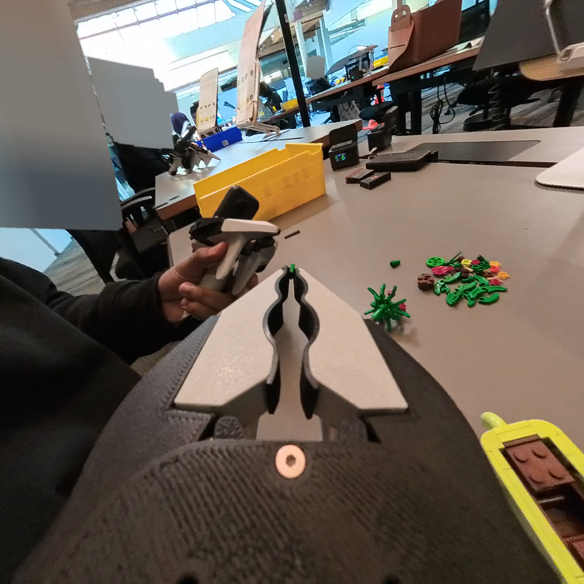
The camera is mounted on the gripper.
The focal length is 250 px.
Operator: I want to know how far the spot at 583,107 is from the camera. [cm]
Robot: It's 212.5 cm away.
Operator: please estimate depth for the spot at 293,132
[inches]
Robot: I'd say 45.6 in.
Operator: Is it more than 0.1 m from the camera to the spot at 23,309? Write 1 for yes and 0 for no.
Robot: 1
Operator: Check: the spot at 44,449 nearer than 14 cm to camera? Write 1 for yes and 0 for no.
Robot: 0
